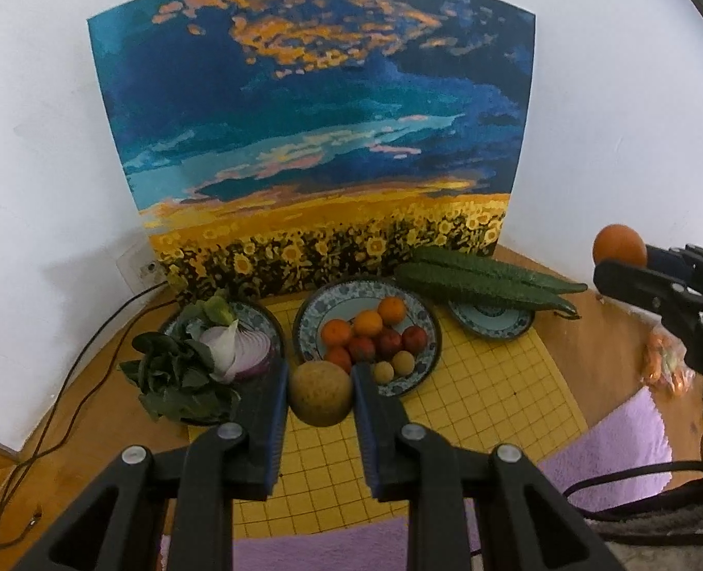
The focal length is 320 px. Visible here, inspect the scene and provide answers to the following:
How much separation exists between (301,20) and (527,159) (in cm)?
35.4

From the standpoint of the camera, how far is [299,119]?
277mm

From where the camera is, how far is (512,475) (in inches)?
2.34

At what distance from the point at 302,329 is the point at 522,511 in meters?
0.336

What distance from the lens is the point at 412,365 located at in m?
0.335

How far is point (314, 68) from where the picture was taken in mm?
245

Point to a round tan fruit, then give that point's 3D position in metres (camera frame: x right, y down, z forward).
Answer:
(320, 392), at (-0.010, 0.036, 0.102)

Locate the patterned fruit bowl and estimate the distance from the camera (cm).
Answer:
(425, 322), 38.4 cm

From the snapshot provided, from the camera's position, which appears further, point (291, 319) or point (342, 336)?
point (291, 319)

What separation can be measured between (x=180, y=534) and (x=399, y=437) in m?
0.059

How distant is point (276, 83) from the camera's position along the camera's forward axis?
24.5 centimetres

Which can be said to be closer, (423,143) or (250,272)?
(423,143)

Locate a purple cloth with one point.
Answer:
(609, 448)

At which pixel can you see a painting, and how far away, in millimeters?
[320,144], 300 millimeters

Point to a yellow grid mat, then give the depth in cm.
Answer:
(485,401), 32.8 cm

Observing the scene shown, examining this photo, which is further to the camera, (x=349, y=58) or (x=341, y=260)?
(x=341, y=260)

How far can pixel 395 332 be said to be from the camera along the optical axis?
350 mm

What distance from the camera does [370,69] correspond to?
25.9 cm

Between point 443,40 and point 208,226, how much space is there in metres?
0.332

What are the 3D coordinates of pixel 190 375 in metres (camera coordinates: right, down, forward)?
(-0.143, 0.082, 0.251)

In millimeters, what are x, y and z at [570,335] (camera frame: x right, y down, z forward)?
(339, 73, 397)

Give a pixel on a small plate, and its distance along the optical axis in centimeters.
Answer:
(490,322), 39.9 centimeters

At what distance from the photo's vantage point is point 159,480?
0.057 meters
